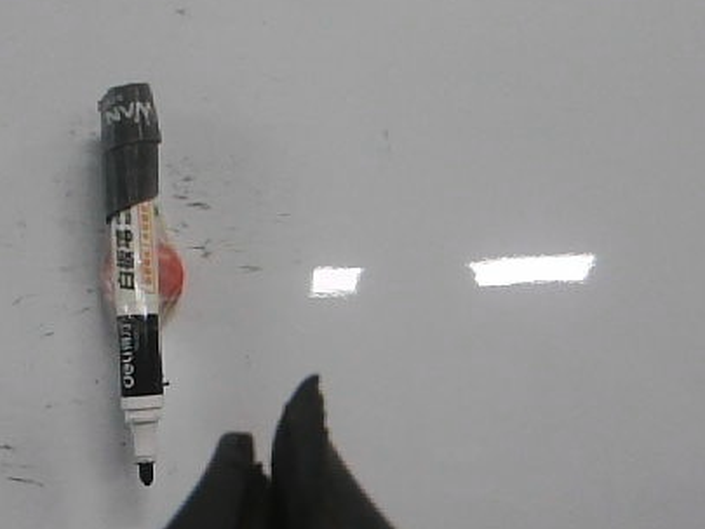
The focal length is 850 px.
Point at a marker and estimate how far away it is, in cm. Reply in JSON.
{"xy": [131, 134], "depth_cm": 29.4}
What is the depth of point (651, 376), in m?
0.32
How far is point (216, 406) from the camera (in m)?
0.32
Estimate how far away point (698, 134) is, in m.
0.33
